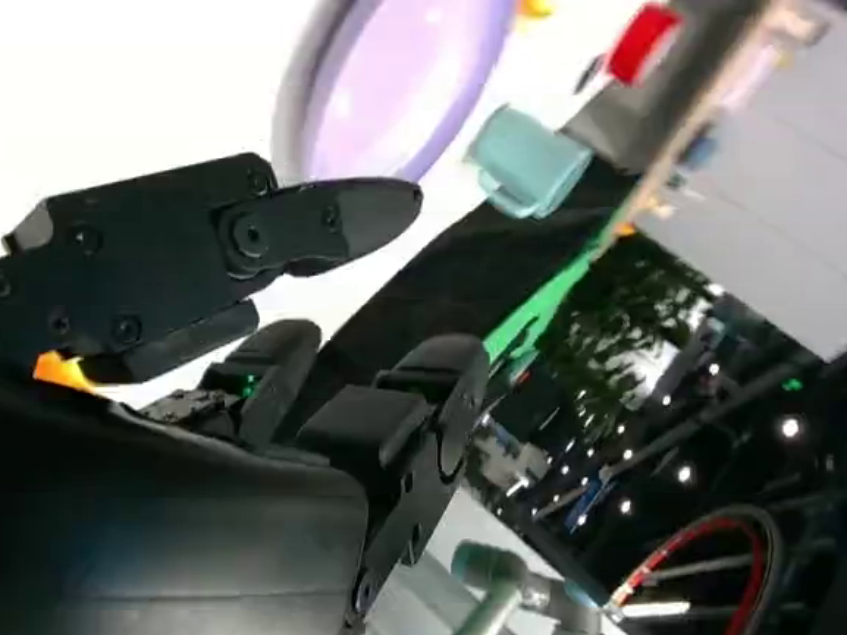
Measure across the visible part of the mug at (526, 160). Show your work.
True size: about 8.8 cm
Endpoints: (499, 207), (545, 128)
Size in the image = sqrt((545 - 499)^2 + (207 - 128)^2) = 91 px
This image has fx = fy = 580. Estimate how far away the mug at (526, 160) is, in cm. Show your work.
Depth = focal length * true size / size in the image = 580 * 8.8 / 91 = 56.1 cm
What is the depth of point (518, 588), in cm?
134.1
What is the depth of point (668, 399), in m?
5.111
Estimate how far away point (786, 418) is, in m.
4.571
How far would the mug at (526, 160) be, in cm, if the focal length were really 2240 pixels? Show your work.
Depth = focal length * true size / size in the image = 2240 * 8.8 / 91 = 216.6 cm
